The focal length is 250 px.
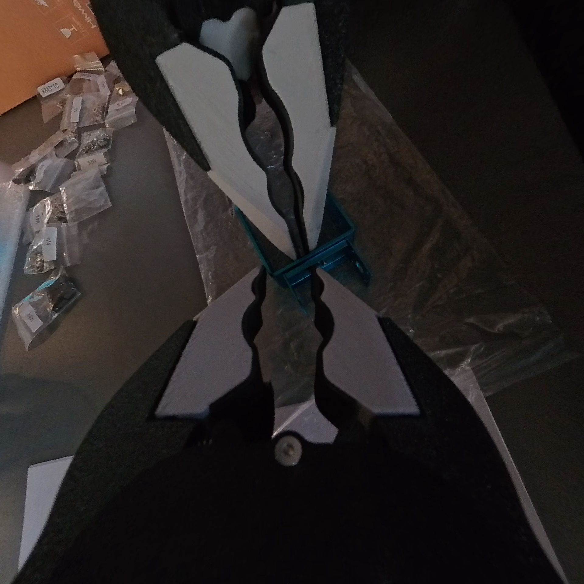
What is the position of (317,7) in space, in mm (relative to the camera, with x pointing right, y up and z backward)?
(10, 108, -93)

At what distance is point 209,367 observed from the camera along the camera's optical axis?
74 millimetres

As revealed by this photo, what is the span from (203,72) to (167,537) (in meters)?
0.138

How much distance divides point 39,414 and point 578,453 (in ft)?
1.052

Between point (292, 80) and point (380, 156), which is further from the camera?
point (380, 156)

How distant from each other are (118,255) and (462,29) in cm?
33.0

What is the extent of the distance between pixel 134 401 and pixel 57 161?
1.035 ft

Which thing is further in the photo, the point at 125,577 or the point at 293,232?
the point at 293,232

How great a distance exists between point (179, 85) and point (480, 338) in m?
0.184

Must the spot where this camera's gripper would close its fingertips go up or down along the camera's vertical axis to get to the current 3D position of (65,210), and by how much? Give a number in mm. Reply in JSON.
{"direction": "up", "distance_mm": 60}

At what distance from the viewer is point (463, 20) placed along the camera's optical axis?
19.6 centimetres

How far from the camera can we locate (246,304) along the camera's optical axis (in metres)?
0.101

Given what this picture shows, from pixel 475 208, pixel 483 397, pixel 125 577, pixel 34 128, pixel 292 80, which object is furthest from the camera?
pixel 34 128

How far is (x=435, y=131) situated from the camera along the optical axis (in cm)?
17.3

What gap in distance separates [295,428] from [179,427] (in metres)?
0.096

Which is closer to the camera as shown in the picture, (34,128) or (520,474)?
(520,474)

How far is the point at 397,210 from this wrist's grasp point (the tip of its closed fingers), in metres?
0.081

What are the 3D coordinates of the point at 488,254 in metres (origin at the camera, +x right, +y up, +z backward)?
(0.115, 0.022, -0.144)

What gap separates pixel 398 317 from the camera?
5.69 inches

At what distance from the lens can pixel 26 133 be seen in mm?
287

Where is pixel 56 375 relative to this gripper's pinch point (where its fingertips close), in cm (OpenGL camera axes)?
(-17.7, -7.7, -3.2)

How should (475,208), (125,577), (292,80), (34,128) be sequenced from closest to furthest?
(125,577), (292,80), (475,208), (34,128)

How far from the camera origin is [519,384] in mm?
123

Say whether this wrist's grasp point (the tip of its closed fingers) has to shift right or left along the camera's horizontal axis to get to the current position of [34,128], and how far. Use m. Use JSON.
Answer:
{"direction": "left", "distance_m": 0.300}

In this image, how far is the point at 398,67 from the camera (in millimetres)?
196

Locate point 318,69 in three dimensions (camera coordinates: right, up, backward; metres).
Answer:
(0.011, 0.092, -0.101)

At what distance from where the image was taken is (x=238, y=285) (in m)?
0.114
